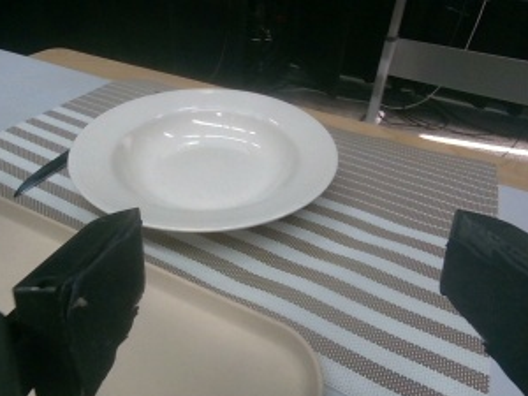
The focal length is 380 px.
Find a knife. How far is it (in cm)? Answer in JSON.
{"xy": [57, 162], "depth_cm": 34.1}
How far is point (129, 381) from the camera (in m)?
0.20
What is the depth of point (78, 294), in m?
0.06
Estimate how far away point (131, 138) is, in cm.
33.8
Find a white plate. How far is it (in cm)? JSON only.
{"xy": [215, 157], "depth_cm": 34.7}
